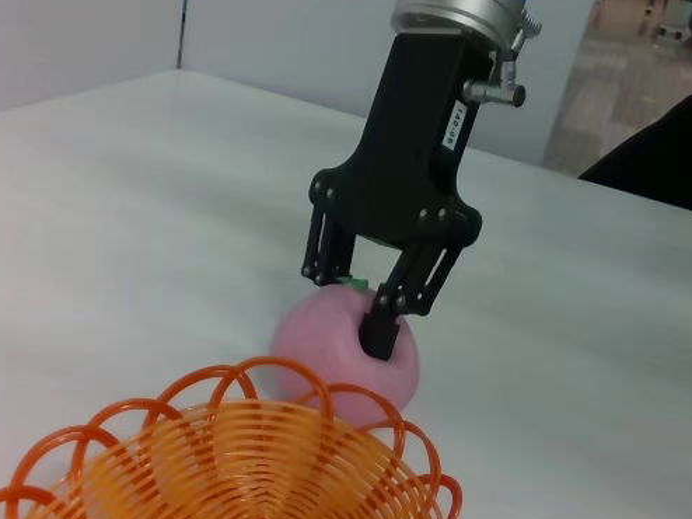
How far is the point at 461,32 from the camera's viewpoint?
0.35 meters

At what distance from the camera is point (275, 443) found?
1.069 ft

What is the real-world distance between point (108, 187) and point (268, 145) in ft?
0.60

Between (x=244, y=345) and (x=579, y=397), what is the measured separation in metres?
0.18

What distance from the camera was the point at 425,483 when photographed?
12.47 inches

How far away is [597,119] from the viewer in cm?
272.4

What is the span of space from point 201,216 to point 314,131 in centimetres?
25.1

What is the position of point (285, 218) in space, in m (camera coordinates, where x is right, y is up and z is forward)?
(-0.043, 0.029, 0.604)

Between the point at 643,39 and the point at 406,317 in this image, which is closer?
the point at 406,317

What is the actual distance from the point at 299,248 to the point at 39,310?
0.18 m

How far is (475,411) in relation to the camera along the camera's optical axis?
1.398 ft

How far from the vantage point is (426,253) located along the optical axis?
1.152 ft

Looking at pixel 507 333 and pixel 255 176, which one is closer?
pixel 507 333

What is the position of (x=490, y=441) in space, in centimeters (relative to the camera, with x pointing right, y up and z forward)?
(7.0, -8.7, 40.6)

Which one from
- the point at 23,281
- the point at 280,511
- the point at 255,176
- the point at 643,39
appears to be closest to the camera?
the point at 280,511

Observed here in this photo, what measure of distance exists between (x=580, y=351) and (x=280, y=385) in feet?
0.65

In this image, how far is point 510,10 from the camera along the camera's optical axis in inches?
13.76

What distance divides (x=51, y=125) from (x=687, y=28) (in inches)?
133.26

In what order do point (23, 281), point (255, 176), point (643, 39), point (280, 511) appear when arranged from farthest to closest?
point (643, 39) > point (255, 176) > point (23, 281) > point (280, 511)

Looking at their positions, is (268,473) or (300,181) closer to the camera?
(268,473)

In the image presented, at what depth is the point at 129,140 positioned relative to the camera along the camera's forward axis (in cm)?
68.8

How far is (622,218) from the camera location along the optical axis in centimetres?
73.5

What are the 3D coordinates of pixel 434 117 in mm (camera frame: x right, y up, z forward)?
(36, 57, 345)
